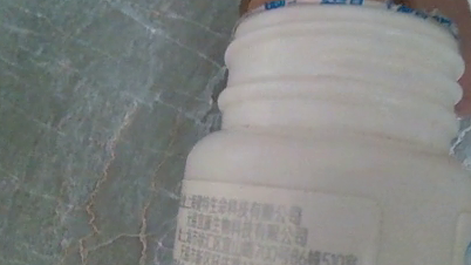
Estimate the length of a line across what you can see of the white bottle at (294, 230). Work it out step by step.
Physical span ~ 3.9 cm
Opposite edges: (178, 216), (465, 251)
Span in pixels = sqrt((465 - 178)**2 + (251 - 216)**2) = 289 px
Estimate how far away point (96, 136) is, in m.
0.118
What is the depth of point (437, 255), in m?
0.057
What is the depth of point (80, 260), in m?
0.135
